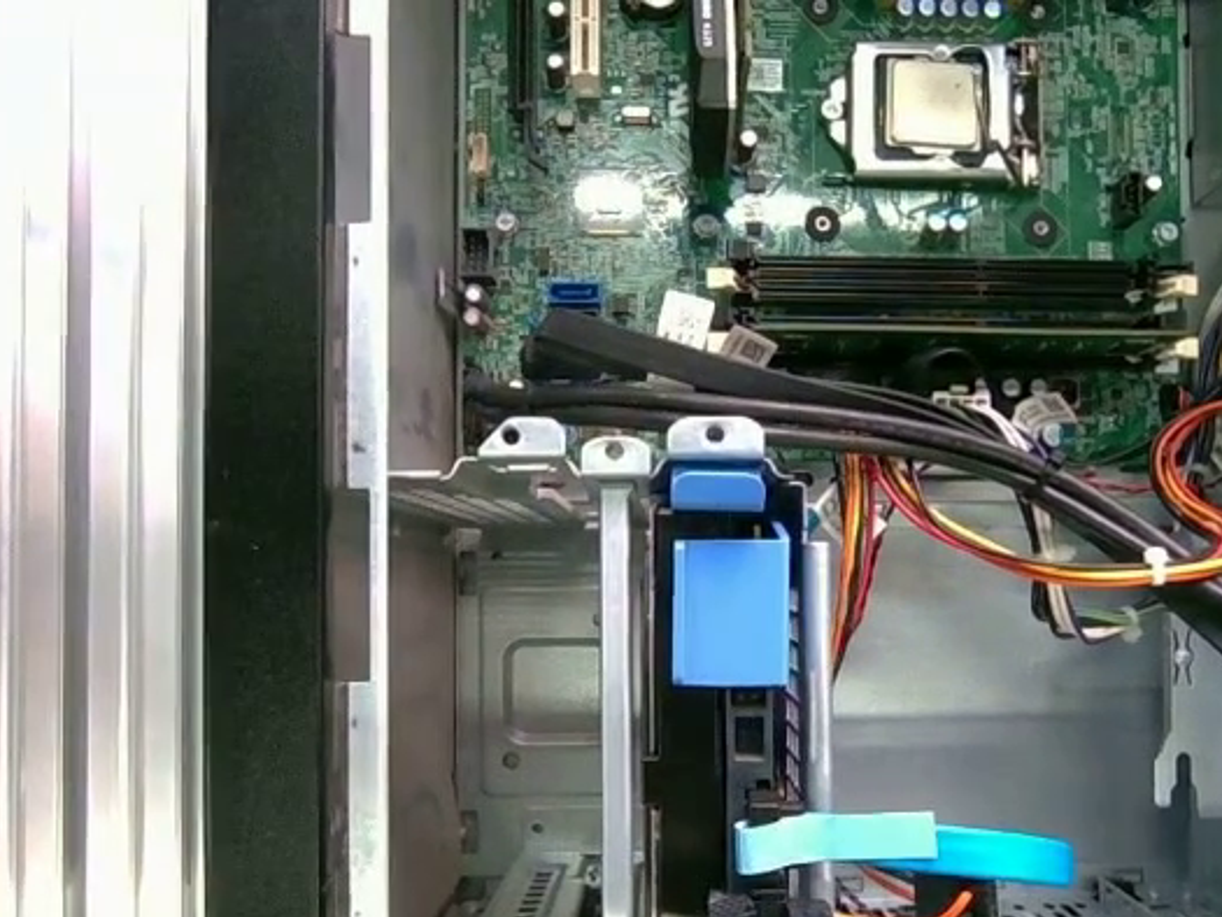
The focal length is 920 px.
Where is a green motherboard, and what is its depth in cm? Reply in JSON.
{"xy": [583, 192], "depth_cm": 30.5}
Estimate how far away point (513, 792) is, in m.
0.311
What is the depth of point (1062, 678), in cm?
32.7
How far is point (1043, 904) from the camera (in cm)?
31.4
